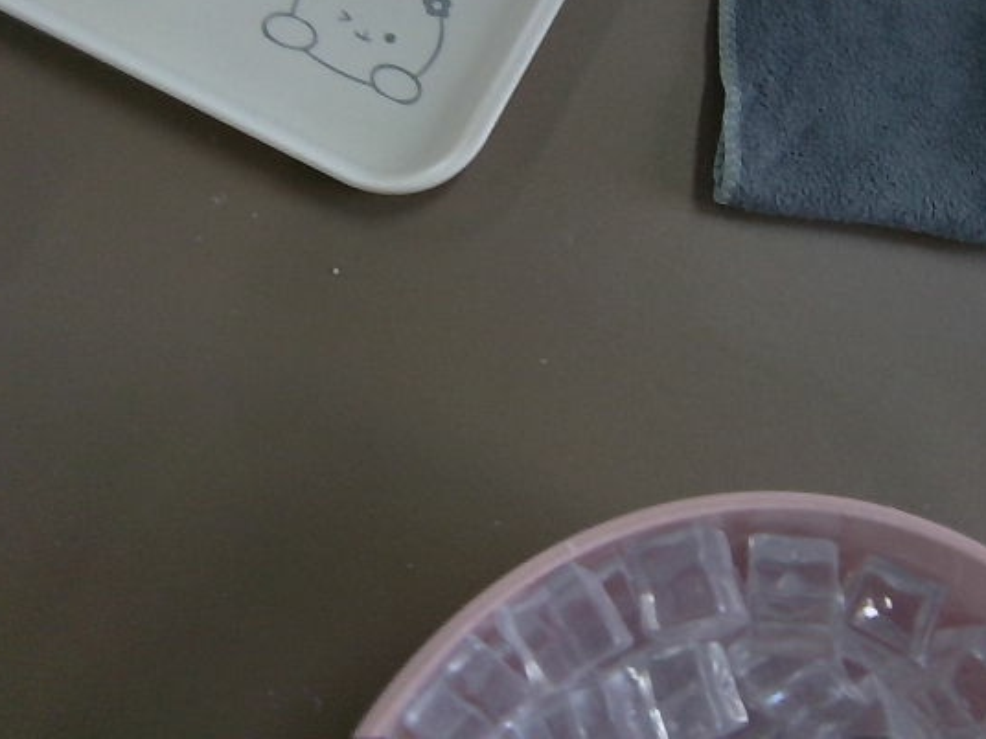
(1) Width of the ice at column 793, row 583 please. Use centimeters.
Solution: About 2.2 cm.
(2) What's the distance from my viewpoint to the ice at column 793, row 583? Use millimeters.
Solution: Its depth is about 206 mm.
